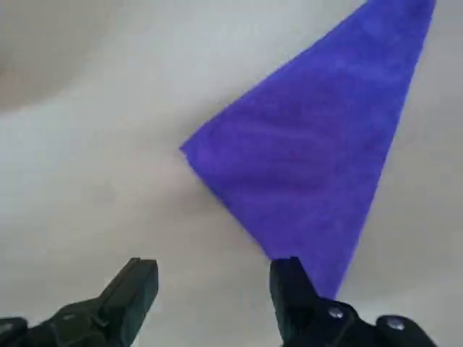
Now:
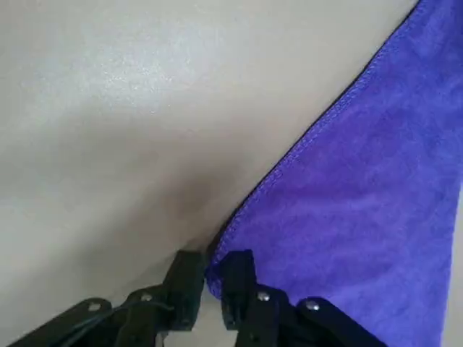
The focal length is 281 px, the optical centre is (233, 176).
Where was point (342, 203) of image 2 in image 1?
[283, 134]
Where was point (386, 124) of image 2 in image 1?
[328, 84]
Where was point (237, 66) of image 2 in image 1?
[224, 25]
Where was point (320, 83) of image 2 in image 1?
[280, 45]
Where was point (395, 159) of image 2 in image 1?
[331, 112]
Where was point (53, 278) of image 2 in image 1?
[103, 132]
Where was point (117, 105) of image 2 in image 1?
[149, 40]
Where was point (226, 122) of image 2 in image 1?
[211, 61]
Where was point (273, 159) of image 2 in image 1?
[239, 92]
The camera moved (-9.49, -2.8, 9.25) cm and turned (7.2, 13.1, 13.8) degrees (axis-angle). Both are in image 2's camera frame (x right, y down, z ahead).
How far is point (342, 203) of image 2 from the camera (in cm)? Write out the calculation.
In image 1: (283, 134)
Lens distortion: small
Corrected for the turn = (283, 134) rotated by (-7.2, -13.1, -13.8) degrees = (212, 167)
Shift in x = 212 - 342 = -130 px
Pixels from centre = 212 - 233 = -21 px
Depth = (focal length · move right - pixels from centre · move ahead) / shift = (281 · (-9.49) - (-21) · 9.25) / (-130) = (-2666.69 - (-194.25)) / (-130) = -2472.44 / (-130) = 19.0 cm
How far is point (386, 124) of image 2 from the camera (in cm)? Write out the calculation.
In image 1: (328, 84)
Lens distortion: small
Corrected for the turn = (328, 84) rotated by (-7.2, -13.1, -13.8) degrees = (241, 113)
Shift in x = 241 - 386 = -145 px
Pixels from centre = 241 - 233 = 8 px
Depth = (focal length · move right - pixels from centre · move ahead) / shift = (281 · (-9.49) - 8 · 9.25) / (-145) = (-2666.69 - 74) / (-145) = -2740.69 / (-145) = 18.9 cm
